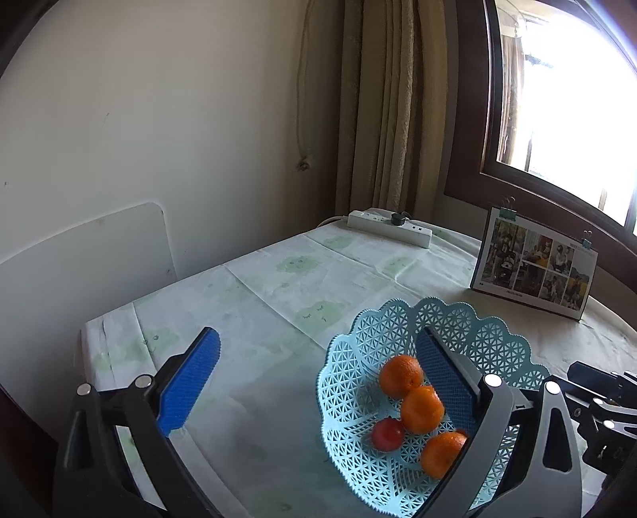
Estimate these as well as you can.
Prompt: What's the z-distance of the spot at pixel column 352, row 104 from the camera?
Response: ~70.6 cm

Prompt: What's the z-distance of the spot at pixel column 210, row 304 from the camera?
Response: ~28.5 cm

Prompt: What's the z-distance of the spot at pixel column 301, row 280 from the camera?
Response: ~34.6 cm

